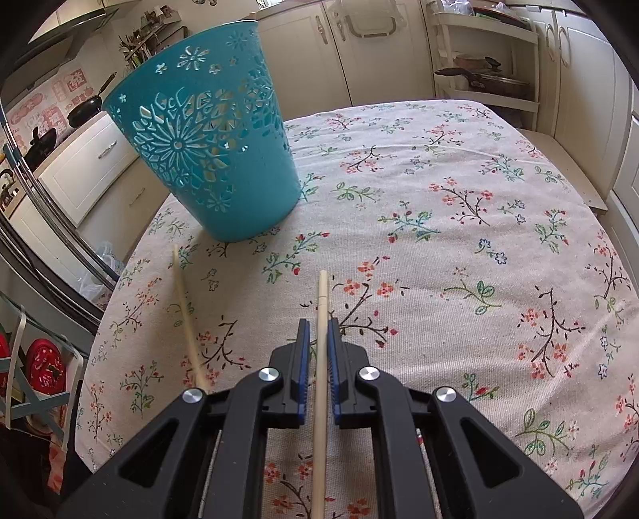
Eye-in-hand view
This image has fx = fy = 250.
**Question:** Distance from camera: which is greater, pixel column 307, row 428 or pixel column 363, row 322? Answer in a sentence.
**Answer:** Measured from the camera, the farther of pixel column 307, row 428 and pixel column 363, row 322 is pixel column 363, row 322.

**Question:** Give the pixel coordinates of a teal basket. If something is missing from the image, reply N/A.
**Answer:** column 208, row 160

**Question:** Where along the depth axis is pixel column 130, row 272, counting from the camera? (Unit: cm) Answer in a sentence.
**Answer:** From the lens, pixel column 130, row 272 is about 22.2 cm away.

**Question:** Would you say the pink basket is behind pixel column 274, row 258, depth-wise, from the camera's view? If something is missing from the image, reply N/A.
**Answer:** N/A

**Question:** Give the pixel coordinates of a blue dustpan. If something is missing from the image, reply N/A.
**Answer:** N/A

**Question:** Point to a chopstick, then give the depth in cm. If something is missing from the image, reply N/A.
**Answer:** column 322, row 311, 13.4 cm

